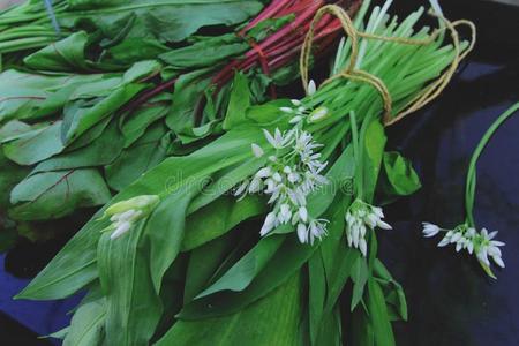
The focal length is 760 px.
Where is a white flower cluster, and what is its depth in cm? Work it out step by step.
Position in the image: (288, 182)
Edges: (284, 133), (301, 241)
Span in the image = sqrt((301 - 284)^2 + (241 - 133)^2) = 109 px
True span: about 6.4 cm
Depth = focal length * true span / span in the image = 760 * 6.4 / 109 = 44.6 cm
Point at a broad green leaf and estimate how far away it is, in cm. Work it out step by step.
Position in the image: (150, 182)
Edges: (19, 298), (256, 129)
Span in the image = sqrt((256 - 19)^2 + (298 - 129)^2) = 291 px
True span: about 17.1 cm
Depth = focal length * true span / span in the image = 760 * 17.1 / 291 = 44.7 cm
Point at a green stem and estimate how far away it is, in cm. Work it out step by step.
Position in the image: (356, 156)
Edges: (352, 111), (361, 198)
Span in the image = sqrt((361 - 352)^2 + (198 - 111)^2) = 87 px
True span: about 5.6 cm
Depth = focal length * true span / span in the image = 760 * 5.6 / 87 = 48.9 cm
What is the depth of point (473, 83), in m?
0.670
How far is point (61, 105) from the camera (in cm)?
53.2
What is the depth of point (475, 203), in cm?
58.9
